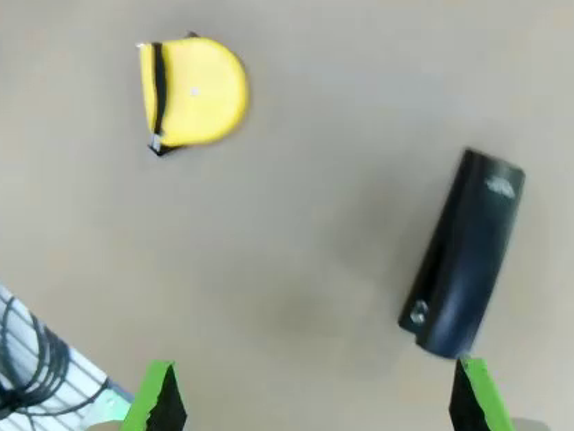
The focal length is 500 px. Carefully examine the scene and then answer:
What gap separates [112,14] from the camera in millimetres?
283

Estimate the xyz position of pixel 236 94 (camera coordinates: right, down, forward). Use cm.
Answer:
(-2.8, -6.6, 26.7)

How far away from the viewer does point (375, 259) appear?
30.4 centimetres

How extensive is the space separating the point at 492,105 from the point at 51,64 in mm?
278

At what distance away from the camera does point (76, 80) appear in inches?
11.52

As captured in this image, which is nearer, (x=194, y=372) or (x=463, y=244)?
(x=463, y=244)

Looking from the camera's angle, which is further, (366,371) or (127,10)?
(366,371)

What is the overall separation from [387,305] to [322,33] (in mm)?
171

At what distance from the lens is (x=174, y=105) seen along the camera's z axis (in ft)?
0.88

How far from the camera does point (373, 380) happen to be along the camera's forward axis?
32.2 centimetres

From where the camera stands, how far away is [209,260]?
31.1 centimetres

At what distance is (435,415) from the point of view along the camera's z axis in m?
0.33

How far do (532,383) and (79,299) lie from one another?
32.5 centimetres

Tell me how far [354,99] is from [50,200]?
0.21m

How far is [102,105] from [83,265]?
0.11 metres

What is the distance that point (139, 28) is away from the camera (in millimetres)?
284

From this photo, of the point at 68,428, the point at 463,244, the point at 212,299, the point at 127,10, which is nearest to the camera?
the point at 463,244

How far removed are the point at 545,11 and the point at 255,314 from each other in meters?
0.27

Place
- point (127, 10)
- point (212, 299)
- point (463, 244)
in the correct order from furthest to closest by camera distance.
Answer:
point (212, 299), point (127, 10), point (463, 244)

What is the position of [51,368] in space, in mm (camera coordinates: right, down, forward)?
(-260, 167, 493)

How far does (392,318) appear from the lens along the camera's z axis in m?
0.31

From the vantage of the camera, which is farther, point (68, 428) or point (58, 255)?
point (68, 428)

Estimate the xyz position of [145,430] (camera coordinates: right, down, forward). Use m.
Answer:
(-0.033, 0.049, 0.105)
